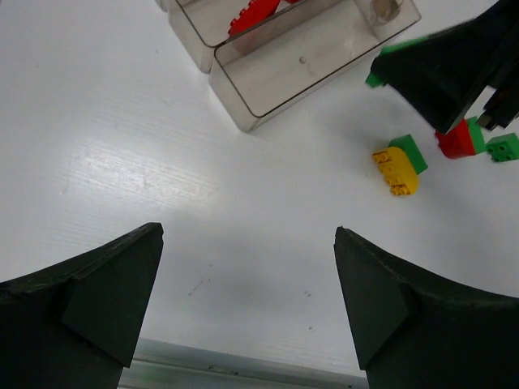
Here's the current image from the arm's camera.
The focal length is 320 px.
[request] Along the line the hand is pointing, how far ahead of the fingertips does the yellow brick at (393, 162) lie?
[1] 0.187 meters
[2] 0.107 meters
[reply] 1
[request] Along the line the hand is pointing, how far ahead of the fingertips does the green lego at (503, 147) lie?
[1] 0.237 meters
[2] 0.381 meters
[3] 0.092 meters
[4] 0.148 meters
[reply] 1
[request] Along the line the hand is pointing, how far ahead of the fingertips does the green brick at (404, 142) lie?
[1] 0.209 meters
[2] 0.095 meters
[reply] 1
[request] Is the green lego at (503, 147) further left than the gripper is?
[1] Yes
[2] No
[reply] 2
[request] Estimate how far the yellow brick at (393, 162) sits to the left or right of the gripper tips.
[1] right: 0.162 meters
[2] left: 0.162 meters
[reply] 1
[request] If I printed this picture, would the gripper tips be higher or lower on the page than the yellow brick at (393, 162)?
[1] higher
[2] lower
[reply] 2
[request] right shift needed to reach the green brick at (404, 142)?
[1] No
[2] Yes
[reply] 2
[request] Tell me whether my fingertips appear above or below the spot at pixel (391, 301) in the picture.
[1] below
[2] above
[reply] 2
